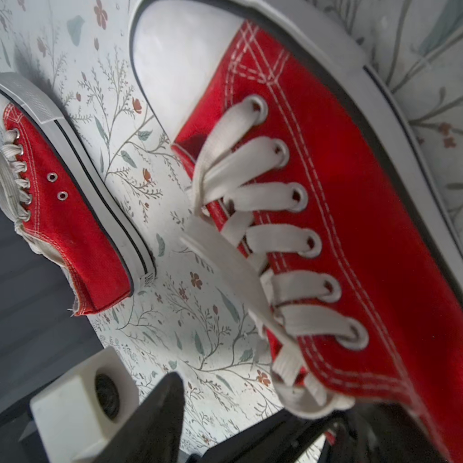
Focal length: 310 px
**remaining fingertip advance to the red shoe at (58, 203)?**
7.4 in.

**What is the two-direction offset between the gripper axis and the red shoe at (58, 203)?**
Left by 7.8 in, down by 1.1 in.

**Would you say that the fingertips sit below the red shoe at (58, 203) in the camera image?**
Yes.

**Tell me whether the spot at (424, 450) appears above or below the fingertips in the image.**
Below.

